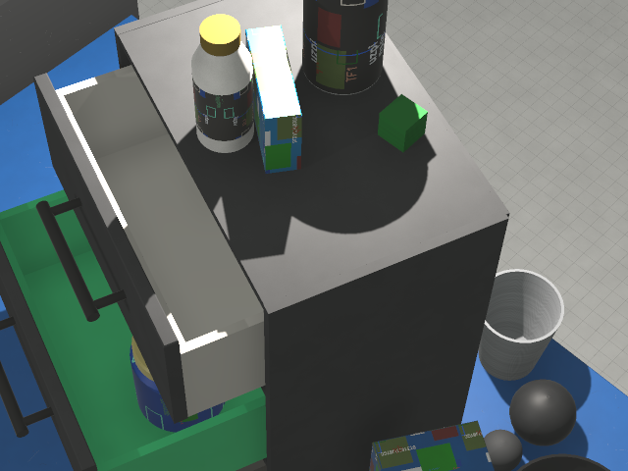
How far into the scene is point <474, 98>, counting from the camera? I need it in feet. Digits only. 9
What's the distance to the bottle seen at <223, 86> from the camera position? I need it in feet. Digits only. 3
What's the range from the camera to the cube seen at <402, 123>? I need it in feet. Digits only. 4
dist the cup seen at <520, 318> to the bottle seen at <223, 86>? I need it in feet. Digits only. 2
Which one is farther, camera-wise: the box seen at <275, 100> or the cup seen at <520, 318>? cup
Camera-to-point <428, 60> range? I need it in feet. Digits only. 9
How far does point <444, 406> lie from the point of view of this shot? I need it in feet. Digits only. 4
